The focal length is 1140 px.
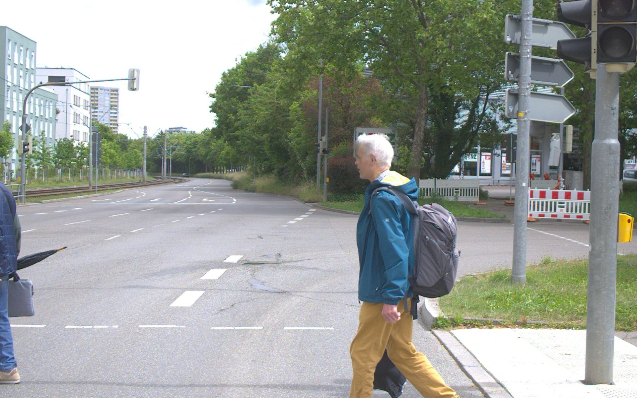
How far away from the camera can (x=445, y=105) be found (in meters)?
52.9

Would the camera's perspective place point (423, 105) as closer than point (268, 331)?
No

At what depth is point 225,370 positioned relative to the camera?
8.89m

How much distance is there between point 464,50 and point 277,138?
33.5m

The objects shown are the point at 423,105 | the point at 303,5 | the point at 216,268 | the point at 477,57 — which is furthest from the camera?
the point at 423,105

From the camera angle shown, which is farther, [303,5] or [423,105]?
[423,105]

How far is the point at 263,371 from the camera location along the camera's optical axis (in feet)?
29.0

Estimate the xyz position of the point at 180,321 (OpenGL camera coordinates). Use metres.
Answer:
(-1.38, -1.27, -11.51)

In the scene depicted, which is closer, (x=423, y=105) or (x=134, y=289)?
(x=134, y=289)

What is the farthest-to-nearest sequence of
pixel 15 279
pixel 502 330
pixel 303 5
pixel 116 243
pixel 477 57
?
1. pixel 303 5
2. pixel 477 57
3. pixel 116 243
4. pixel 502 330
5. pixel 15 279

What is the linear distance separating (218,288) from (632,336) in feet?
18.7

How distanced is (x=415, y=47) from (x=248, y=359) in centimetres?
3875

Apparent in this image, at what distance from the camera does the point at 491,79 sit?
43.7 m

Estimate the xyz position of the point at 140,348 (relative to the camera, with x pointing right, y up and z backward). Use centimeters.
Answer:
(-153, -133, -992)

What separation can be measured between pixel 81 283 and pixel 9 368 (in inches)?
279

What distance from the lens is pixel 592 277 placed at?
15873mm

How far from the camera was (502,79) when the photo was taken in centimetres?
4496

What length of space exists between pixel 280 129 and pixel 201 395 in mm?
64087

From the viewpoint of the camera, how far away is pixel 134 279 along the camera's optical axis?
619 inches

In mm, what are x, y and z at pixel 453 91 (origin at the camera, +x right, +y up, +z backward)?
(6096, 4568, -50631)

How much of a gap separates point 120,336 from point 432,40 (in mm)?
37458

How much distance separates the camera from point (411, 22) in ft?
140

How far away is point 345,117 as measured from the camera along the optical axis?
61.3 metres
